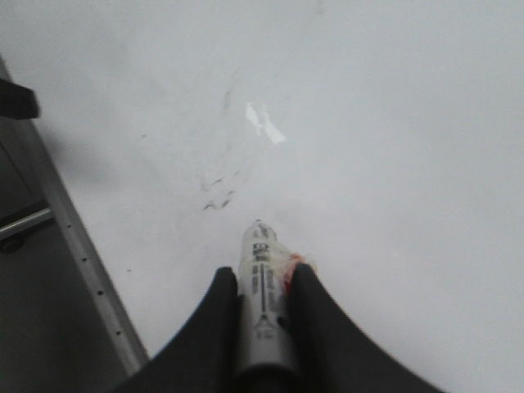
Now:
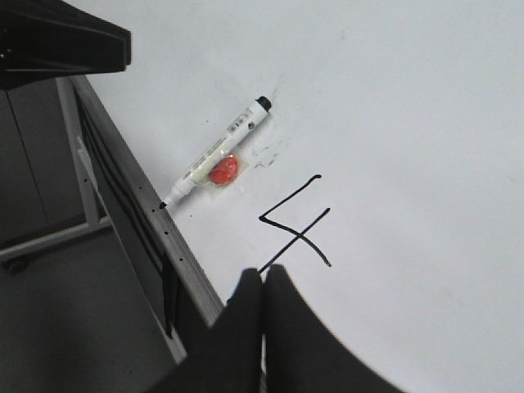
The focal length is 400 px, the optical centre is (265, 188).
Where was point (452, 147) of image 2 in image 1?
[487, 201]
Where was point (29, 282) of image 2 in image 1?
[25, 262]
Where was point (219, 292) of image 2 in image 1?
hidden
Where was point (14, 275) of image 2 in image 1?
[9, 257]
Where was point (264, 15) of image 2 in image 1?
out of view
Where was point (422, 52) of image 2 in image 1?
[437, 38]
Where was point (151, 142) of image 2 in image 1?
[79, 162]
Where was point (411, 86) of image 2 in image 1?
[420, 94]
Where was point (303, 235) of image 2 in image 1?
hidden
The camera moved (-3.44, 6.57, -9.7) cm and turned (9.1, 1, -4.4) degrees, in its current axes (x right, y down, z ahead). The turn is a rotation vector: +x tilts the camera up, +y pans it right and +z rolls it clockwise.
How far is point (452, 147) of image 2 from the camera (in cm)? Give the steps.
In image 1: (487, 201)
Lens distortion: small
With the camera's turn undone = (487, 201) rotated by (-9.1, -1, 4.4) degrees = (478, 282)
Parallax in y = 282 - 147 = 135 px
Pixels from centre = 282 - 188 = 94 px
Depth = (focal length * move down - pixels from centre * move ahead) / parallax = (400 * 6.57 - 94 * (-9.7)) / 135 = (2628 - (-911.8)) / 135 = 3539.8 / 135 = 26.2 cm
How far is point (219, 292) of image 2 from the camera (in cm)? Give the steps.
In image 1: hidden, so can't triangulate
Estimated depth ~ 31.7 cm
